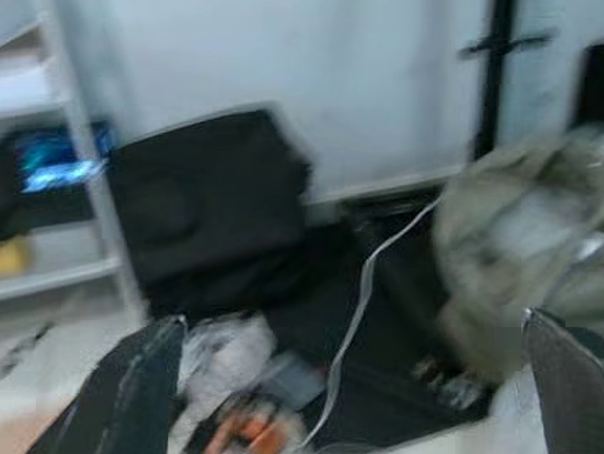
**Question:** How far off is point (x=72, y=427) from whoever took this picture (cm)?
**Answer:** Estimated at 7.4 cm.

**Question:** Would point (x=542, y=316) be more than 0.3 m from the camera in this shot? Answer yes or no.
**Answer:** no

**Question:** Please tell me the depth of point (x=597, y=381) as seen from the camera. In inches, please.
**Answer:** 3.2 in.

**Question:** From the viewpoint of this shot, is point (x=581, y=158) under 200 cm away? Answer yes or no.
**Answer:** yes

